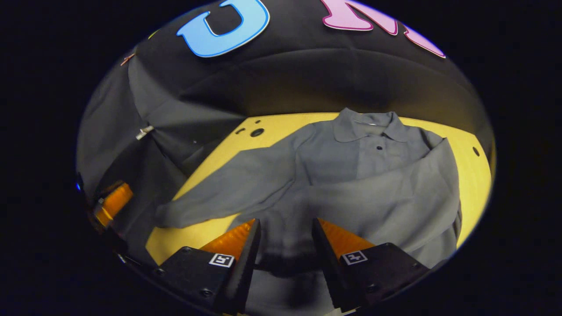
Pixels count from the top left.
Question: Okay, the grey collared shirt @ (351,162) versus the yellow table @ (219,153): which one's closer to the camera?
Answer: grey collared shirt

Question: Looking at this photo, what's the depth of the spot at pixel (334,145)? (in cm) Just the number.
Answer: 33.0

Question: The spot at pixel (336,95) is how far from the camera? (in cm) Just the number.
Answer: 35.8

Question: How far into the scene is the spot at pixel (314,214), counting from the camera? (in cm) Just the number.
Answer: 19.2

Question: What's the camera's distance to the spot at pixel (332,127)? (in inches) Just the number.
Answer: 15.0

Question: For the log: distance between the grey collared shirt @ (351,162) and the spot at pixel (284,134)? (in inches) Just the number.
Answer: 8.7

